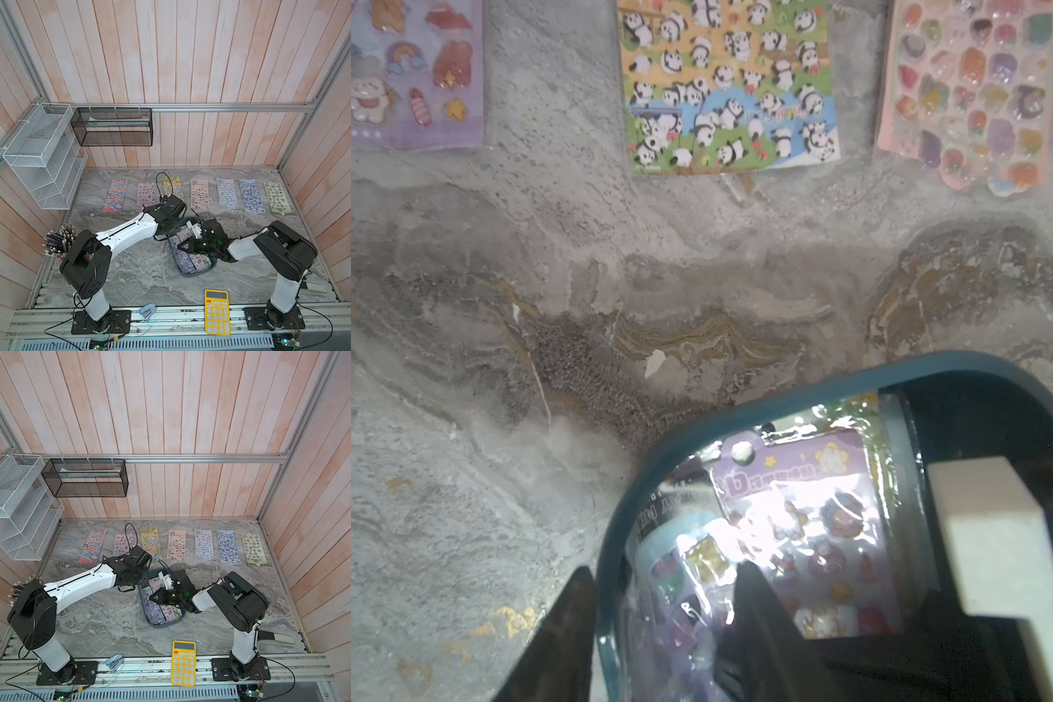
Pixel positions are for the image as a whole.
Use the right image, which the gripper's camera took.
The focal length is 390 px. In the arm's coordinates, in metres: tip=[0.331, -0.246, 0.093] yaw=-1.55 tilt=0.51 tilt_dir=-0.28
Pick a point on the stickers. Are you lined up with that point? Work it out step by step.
Stickers: pixel (746, 534)
Spot straight below the gripper: (636, 486)
Error right in the image ≈ 0.042 m
Error up in the image ≈ -0.013 m
Image right, in the arm's axes = (cos(yaw), sin(yaw)) = (cos(-1.55), sin(-1.55)) = (0.021, -1.000)
Image up, in the arm's axes = (-sin(yaw), cos(yaw)) = (1.000, 0.021)
Move = error right × image right + error up × image up = 0.042 × (0.021, -1.000) + (-0.013) × (1.000, 0.021) = (-0.012, -0.042) m
Target = tip + move = (0.331, -0.246) + (-0.012, -0.042) = (0.319, -0.288) m
Distance to move = √((-0.012)² + (-0.042)²) = 0.044 m
Lined up (within 0.02 m)? 0.044 ≥ 0.02, so no
